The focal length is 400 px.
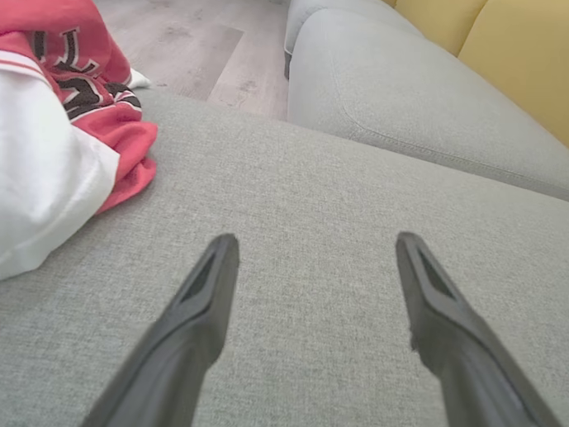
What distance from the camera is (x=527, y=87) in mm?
1087

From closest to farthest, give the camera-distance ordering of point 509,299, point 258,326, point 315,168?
point 258,326
point 509,299
point 315,168

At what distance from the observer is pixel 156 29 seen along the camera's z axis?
1.828 metres

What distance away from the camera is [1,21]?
224mm

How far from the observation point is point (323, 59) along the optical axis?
0.907m

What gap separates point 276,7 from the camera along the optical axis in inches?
124.56

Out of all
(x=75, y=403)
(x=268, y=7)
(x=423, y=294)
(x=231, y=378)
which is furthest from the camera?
(x=268, y=7)

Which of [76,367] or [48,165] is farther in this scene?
[48,165]

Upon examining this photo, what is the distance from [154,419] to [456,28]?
1.873m

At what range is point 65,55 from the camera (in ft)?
0.872

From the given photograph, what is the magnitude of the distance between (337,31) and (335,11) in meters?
0.373

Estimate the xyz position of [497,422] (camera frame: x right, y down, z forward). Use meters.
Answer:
(0.032, 0.032, 0.058)

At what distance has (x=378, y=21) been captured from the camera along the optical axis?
55.53 inches

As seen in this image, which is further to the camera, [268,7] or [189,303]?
[268,7]

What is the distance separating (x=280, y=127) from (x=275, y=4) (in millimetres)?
3307

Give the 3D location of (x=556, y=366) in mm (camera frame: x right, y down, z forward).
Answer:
(157, 89, 219)

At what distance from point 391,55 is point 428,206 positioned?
70.0 cm

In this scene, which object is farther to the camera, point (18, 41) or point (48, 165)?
point (18, 41)

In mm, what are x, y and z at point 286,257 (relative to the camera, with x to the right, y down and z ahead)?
(2, 26, 238)

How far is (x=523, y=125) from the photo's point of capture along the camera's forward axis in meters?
0.777

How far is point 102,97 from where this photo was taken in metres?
0.283

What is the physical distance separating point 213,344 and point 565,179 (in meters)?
0.756

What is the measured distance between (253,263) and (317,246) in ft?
0.149
